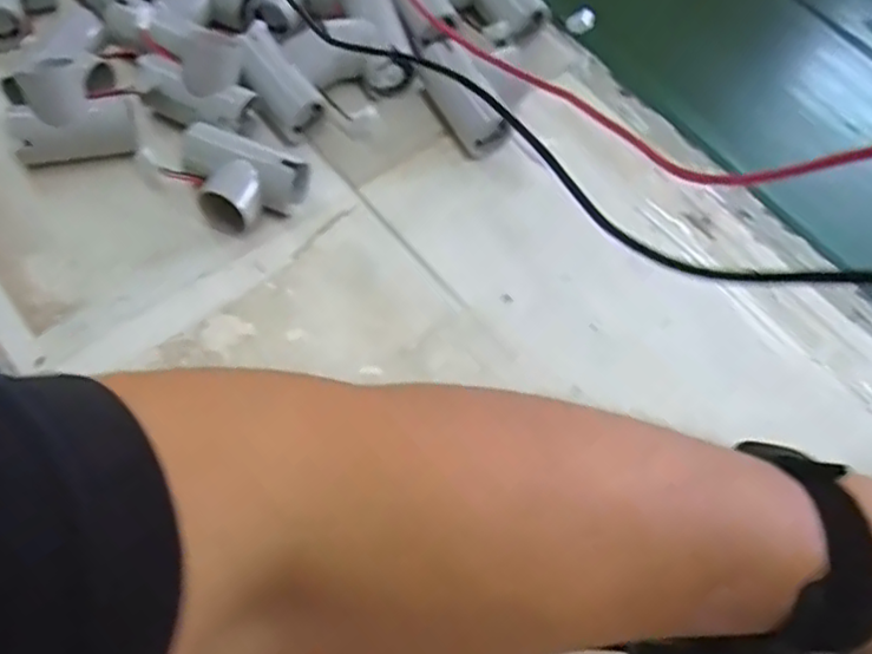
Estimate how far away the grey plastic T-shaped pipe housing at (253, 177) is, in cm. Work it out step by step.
Edges: (181, 147), (307, 191)
True size ≈ 8.1 cm
Size in pixels = √((307 - 181)² + (191 - 147)²) = 133 px
Focal length ≈ 710 px
Depth = focal length · true size / size in pixels = 710 · 8.1 / 133 = 43.2 cm
